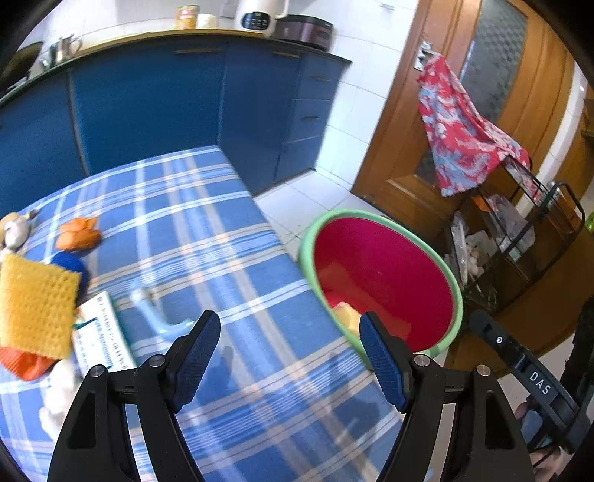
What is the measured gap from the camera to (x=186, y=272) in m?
0.203

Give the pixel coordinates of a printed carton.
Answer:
[102, 337]

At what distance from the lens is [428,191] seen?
104.6 centimetres

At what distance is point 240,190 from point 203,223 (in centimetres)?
8.0

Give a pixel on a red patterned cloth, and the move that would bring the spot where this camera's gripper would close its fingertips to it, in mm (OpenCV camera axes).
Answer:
(460, 130), offset (667, -522, 493)

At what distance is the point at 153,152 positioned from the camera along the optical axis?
54.8 cm

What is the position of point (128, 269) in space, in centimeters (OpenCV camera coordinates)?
(-16.5, 1.6, 18.8)

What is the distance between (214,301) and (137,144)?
588 mm

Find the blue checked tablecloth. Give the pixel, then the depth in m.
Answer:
(208, 237), 0.234 m

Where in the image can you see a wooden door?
[482, 73]

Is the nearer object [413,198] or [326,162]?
[413,198]

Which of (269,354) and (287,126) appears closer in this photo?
(269,354)

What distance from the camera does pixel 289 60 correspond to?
2.213ft

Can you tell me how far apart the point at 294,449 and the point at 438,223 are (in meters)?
1.296

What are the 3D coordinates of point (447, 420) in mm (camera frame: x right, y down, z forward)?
(581, 624, 525)

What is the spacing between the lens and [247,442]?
0.395 feet

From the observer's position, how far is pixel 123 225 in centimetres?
22.0

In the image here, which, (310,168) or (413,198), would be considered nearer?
(413,198)

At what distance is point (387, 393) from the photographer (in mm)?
72

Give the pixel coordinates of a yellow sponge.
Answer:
[33, 306]

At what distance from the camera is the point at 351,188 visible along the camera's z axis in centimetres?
136.1

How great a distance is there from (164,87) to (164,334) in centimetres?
63.8
